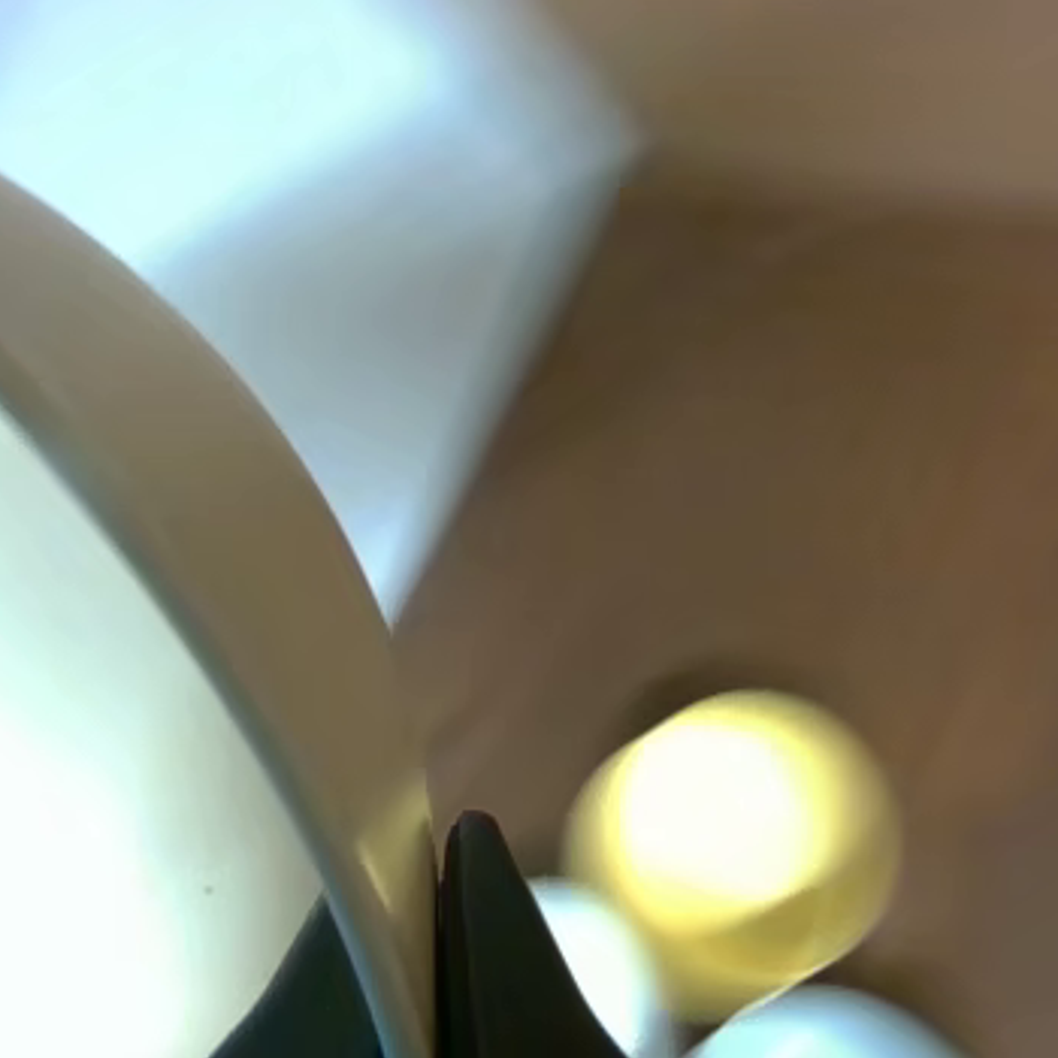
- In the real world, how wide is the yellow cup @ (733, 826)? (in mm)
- 139 mm.
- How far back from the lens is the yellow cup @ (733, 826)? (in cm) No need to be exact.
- 47 cm.
